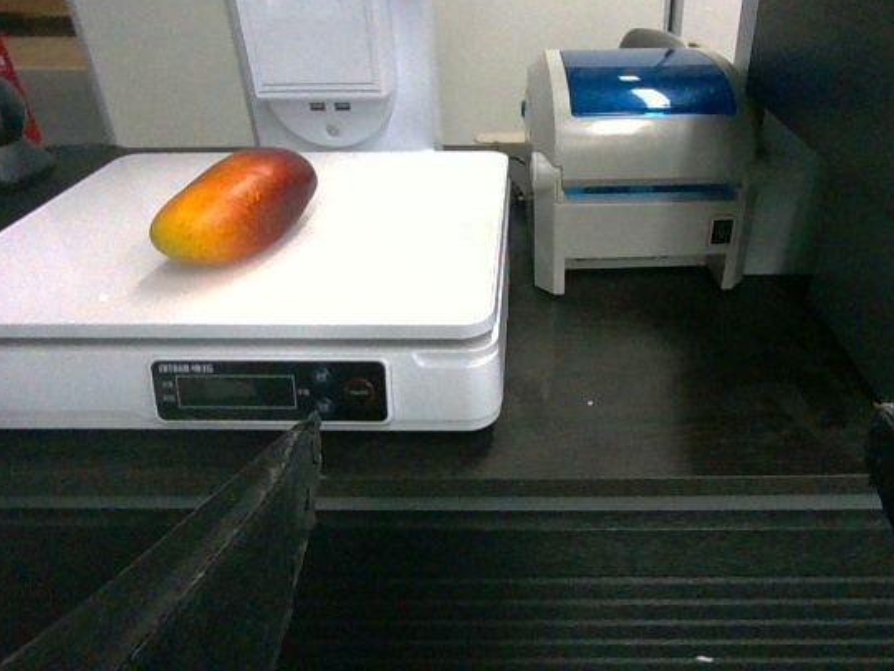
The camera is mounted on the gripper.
Operator: From this vantage point, how far off is the mango? Answer in a sentence.
Robot: The mango is at a depth of 394 mm.
Operator: how big is the mango lengthwise
Answer in a sentence.
Robot: In the real world, the longest dimension of the mango is about 108 mm.
Operator: Give your best guess for how wide the mango is. Answer in a sentence.
Robot: Edge to edge, the mango spans 61 mm.
